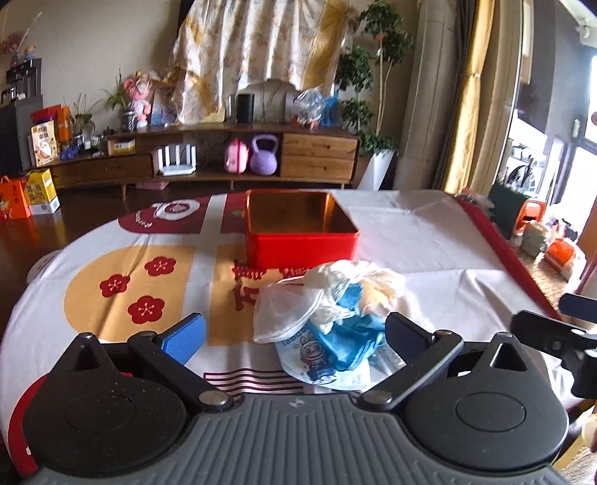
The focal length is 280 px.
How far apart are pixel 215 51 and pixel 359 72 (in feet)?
3.204

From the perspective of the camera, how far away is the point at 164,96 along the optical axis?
163.0 centimetres

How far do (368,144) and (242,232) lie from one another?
1.527m

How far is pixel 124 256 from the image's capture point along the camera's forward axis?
437 mm

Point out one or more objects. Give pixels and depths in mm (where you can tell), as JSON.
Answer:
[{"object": "open red square tin", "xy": [300, 231]}, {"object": "patterned tablecloth", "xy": [410, 243], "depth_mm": 576}]

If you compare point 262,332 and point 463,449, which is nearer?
point 463,449

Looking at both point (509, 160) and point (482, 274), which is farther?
point (509, 160)

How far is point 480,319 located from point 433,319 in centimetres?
10.0

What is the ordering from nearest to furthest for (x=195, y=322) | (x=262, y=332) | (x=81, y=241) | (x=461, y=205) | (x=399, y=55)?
(x=195, y=322) < (x=262, y=332) < (x=81, y=241) < (x=461, y=205) < (x=399, y=55)

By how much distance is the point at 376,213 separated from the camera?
0.678 metres

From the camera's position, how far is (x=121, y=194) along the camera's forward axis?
176.9 centimetres

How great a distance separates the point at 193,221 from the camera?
56.1 centimetres

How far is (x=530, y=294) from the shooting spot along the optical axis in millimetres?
440

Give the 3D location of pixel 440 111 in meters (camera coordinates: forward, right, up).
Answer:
(1.605, 1.027, 0.962)

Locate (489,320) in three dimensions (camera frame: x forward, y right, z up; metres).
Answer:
(0.382, 0.332, -0.123)

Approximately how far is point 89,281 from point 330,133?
171.6cm

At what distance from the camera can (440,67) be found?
1432 millimetres

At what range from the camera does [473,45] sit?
3.865ft
